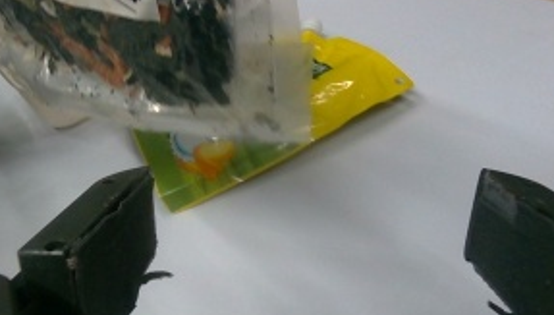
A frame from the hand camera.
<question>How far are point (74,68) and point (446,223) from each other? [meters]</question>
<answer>0.205 meters</answer>
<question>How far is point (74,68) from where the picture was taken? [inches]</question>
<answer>7.2 inches</answer>
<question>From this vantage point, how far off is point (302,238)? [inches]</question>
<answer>9.7 inches</answer>
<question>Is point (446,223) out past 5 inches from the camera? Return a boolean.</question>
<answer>True</answer>
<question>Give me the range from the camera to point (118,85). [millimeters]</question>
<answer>172 millimeters</answer>
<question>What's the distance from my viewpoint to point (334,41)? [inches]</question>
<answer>14.5 inches</answer>
